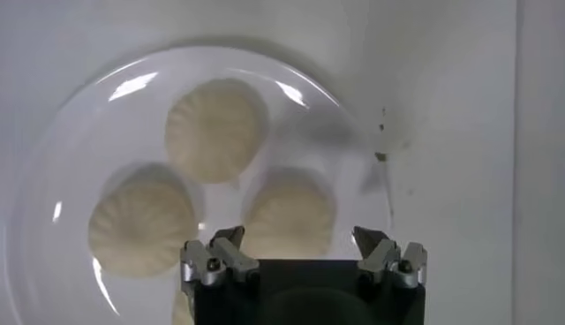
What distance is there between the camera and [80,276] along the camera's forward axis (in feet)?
0.80

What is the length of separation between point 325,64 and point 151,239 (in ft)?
0.71

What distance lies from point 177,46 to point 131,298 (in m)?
0.23

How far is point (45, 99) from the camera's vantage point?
9.69 inches

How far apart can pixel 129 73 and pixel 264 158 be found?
0.13m

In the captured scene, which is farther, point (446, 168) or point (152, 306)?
point (446, 168)

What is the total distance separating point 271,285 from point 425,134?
0.712 feet

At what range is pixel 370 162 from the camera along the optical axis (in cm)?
26.2

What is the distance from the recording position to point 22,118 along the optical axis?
0.800 ft

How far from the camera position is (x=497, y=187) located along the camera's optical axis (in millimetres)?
288

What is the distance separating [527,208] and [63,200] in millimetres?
432

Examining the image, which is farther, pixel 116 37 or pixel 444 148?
pixel 444 148

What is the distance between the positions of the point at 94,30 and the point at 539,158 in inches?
17.02

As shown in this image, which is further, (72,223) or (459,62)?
(459,62)

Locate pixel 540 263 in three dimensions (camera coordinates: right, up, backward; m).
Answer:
(0.251, -0.098, -0.283)

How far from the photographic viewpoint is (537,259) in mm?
285

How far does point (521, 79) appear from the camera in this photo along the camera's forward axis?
290mm

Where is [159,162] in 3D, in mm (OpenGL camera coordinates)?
(-110, 1, -250)

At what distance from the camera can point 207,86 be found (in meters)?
0.24

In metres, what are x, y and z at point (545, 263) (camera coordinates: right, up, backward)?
(0.253, -0.097, -0.280)

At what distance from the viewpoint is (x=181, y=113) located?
0.24 metres
